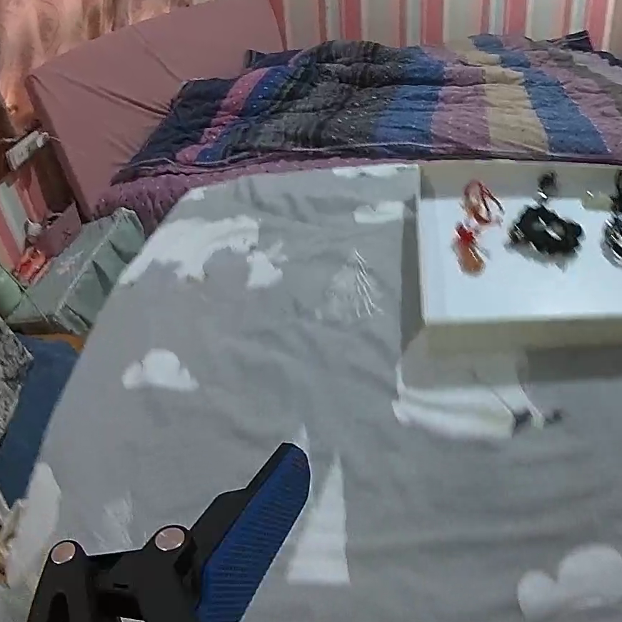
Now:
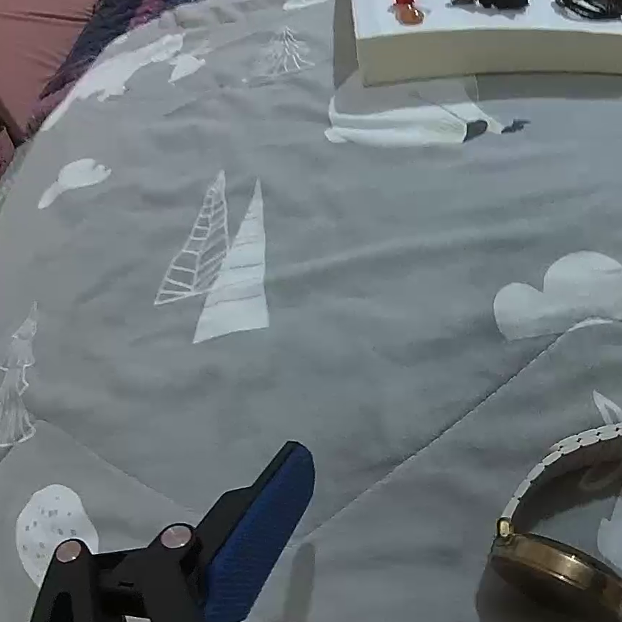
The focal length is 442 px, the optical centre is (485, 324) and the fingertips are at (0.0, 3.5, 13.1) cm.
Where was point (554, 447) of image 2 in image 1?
out of view
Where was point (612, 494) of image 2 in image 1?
out of view
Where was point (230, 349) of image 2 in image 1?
[318, 595]
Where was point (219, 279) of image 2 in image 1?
[307, 533]
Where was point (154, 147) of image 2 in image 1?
[238, 373]
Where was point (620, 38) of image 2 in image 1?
out of view
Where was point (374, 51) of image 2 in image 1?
[439, 330]
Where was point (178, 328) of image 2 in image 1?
[274, 565]
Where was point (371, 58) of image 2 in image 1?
[437, 338]
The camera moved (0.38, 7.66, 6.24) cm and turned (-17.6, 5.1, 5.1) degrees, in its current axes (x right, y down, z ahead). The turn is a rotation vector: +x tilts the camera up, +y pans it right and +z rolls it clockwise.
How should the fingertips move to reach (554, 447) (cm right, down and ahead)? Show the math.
Match in image 1: out of view, so can't triangulate
Estimated depth ≈ 12.7 cm
Right of the camera ≈ 2.1 cm
Down from the camera ≈ 3.7 cm
From the fingertips = (right, down, depth) − fingertips = (2.1, 3.7, 12.7) − (0.0, 3.5, 13.1) = (2.1, 0.2, -0.4) cm
Between the fingers? maybe
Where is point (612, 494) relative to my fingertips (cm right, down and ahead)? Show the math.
Match in image 1: out of view, so can't triangulate
Estimated depth ≈ 13.9 cm
Right of the camera ≈ 4.3 cm
Down from the camera ≈ 5.8 cm
From the fingertips = (right, down, depth) − fingertips = (4.3, 5.8, 13.9) − (0.0, 3.5, 13.1) = (4.3, 2.3, 0.8) cm
Between the fingers? no
